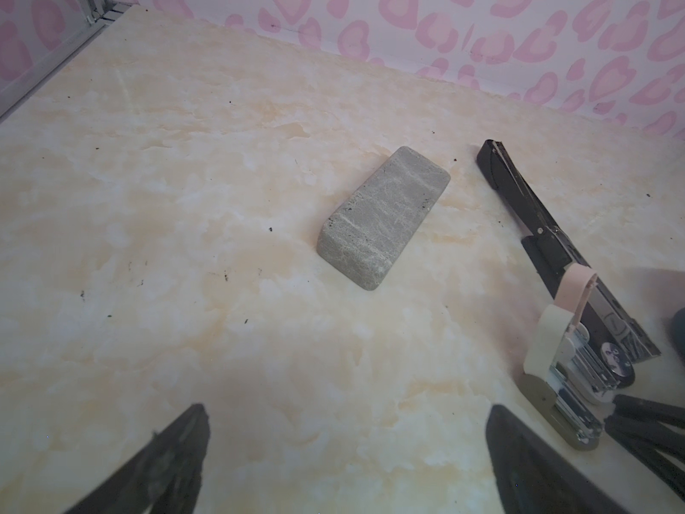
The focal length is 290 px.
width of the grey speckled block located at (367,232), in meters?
0.064 m

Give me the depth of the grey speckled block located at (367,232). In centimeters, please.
24.3 cm

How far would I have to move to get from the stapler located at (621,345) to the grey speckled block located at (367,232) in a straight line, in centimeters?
24.2 cm

